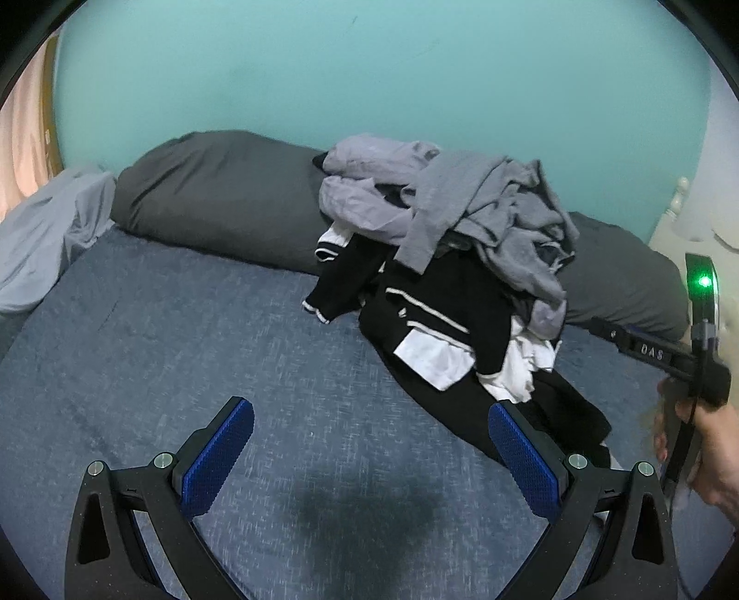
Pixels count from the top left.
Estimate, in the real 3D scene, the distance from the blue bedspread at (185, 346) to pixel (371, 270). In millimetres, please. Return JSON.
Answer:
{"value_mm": 323}
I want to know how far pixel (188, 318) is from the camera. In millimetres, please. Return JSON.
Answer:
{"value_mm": 421}
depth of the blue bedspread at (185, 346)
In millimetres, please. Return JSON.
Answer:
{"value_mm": 384}
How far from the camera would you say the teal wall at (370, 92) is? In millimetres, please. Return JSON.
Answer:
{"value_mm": 583}
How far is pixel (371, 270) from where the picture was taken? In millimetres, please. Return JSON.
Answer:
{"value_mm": 438}
